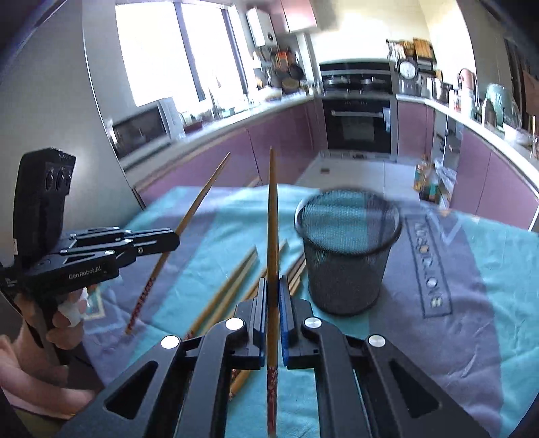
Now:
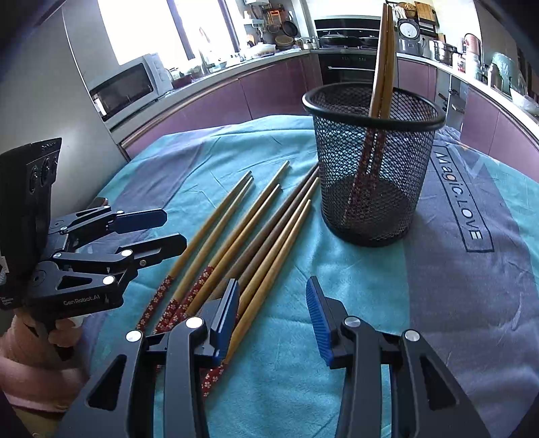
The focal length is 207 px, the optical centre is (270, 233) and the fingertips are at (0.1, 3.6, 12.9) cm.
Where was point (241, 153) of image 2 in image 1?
[248, 225]
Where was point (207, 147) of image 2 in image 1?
[219, 216]
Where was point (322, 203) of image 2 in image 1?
[308, 282]
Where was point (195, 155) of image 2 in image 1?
[209, 222]
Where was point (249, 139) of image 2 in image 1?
[255, 212]
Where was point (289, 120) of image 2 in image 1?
[290, 193]
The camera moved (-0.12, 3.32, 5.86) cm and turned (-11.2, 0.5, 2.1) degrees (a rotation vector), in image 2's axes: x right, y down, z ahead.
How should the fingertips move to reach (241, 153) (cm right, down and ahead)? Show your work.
Same point in image 1: (248, 225)
Lens distortion: too large to triangulate
Depth ≈ 26.1 cm
Right of the camera ≈ -3.9 cm
Down from the camera ≈ -10.7 cm
From the fingertips = (right, down, depth) - fingertips = (-3.9, -10.7, 26.1) - (0.1, 3.6, 12.9) = (-4.0, -14.3, 13.2) cm
Is that point where the fingertips would close? no
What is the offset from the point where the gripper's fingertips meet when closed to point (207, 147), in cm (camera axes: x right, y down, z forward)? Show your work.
Same point in image 1: (219, 216)
Lens distortion: too large to triangulate
Depth ≈ 28.4 cm
Right of the camera ≈ -9.6 cm
Down from the camera ≈ -13.0 cm
From the fingertips = (right, down, depth) - fingertips = (-9.6, -13.0, 28.4) - (0.1, 3.6, 12.9) = (-9.7, -16.6, 15.5) cm
Is that point where the fingertips would close? no
